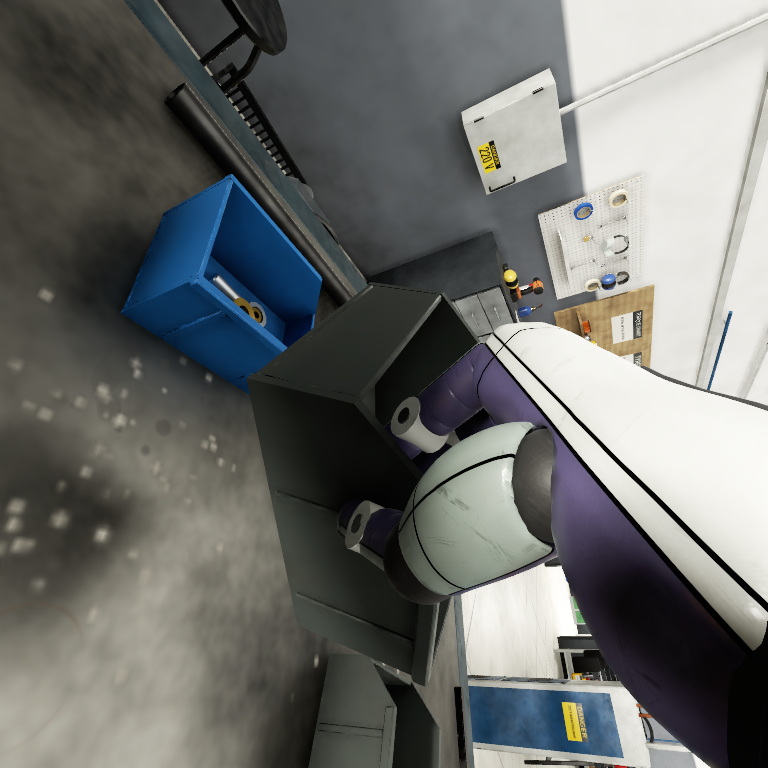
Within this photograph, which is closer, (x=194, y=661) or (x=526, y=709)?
(x=194, y=661)

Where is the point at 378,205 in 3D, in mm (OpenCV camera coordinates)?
(-36, -1156, 2735)

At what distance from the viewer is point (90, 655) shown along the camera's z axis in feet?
0.808

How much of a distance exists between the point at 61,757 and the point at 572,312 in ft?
12.708

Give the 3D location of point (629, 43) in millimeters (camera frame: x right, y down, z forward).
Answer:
(1153, -1599, 1983)

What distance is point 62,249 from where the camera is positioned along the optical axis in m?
0.286

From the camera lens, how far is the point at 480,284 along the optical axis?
8.884 ft

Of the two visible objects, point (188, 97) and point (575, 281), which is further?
point (575, 281)

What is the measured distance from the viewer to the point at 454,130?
232.8 centimetres

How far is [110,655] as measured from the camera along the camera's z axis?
0.256 m

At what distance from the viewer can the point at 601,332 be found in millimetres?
3805

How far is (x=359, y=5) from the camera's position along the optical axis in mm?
1872

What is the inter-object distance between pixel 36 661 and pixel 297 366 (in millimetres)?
224

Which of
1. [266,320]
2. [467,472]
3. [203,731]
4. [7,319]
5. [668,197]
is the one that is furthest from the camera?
[668,197]

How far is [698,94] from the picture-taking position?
7.105 feet

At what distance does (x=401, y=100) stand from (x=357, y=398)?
8.322ft

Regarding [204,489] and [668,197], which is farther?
[668,197]

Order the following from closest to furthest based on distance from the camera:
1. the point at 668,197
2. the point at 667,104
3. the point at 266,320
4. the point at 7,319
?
the point at 7,319
the point at 266,320
the point at 667,104
the point at 668,197

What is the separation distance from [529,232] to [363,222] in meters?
1.143

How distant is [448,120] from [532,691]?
10.468 ft

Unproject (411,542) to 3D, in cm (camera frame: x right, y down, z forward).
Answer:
(0.6, 3.7, 9.9)

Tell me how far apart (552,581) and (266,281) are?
9.787m

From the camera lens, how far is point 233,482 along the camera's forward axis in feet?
1.227
